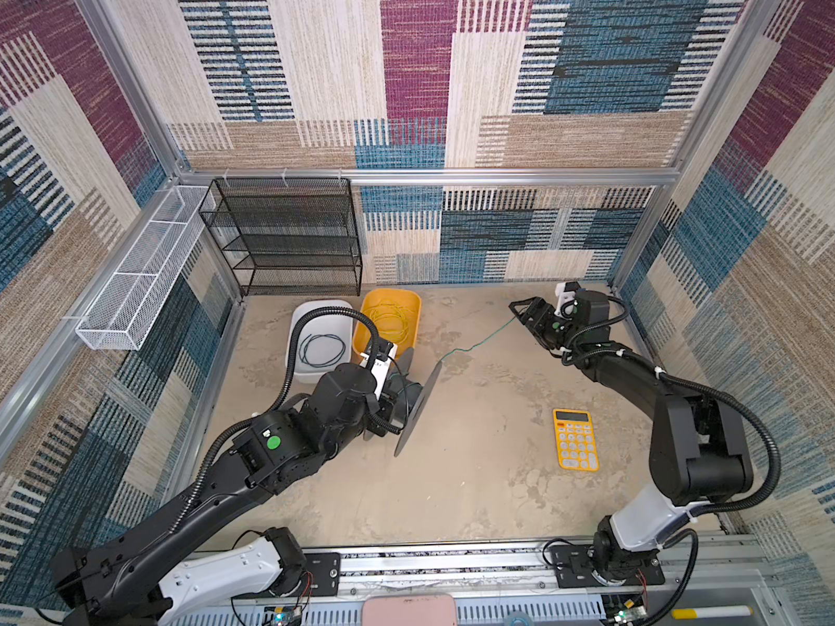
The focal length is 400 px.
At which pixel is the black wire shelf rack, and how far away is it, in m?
(283, 236), 1.123 m
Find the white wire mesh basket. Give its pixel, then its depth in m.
(122, 315), 0.716 m
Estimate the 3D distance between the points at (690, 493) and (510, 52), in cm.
82.1
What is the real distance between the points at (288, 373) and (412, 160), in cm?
65.8
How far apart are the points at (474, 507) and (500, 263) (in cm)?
72.0
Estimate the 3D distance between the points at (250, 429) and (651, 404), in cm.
52.9
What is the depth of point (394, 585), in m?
0.73
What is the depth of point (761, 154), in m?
0.75
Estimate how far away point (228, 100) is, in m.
0.84
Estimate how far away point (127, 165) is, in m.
0.81
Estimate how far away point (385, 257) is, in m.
1.20
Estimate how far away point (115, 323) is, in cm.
69.9
